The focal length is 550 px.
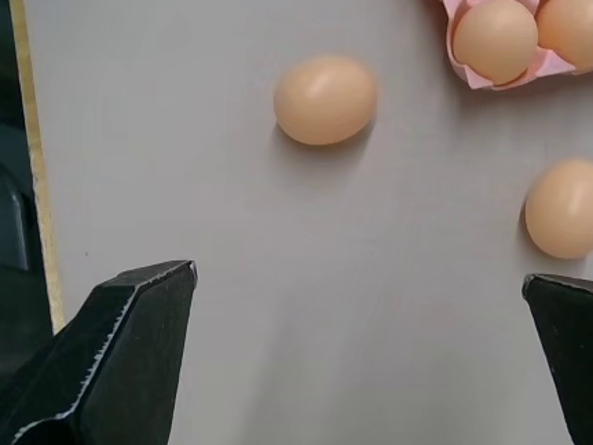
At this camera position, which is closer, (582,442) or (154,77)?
(582,442)

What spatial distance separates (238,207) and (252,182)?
13mm

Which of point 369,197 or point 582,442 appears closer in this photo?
point 582,442

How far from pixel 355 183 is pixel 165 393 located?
0.179 m

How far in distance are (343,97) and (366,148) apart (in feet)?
0.113

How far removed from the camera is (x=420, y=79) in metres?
0.274

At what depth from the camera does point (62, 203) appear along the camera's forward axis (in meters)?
0.243

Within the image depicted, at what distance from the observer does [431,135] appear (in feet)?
0.864

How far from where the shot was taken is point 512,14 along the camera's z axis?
0.805 feet

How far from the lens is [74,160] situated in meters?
0.249

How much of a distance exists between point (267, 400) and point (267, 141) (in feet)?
0.378

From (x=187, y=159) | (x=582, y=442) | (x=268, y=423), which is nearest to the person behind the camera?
(x=582, y=442)

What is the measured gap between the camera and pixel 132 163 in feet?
0.822

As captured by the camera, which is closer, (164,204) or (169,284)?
(169,284)

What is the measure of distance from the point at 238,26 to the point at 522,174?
0.156 meters

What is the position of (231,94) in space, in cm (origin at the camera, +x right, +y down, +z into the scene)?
(-3.0, -6.0, 26.1)

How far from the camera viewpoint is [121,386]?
0.066 m

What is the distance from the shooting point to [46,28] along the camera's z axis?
0.268 m

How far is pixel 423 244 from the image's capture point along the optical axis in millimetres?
244

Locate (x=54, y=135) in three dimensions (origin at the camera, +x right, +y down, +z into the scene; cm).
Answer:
(-10.8, -3.9, 25.2)

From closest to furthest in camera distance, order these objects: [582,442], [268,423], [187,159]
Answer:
[582,442] → [268,423] → [187,159]

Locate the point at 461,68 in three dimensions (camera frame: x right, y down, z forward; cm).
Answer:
(7.7, -7.2, 25.4)

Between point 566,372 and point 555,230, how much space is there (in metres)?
0.165
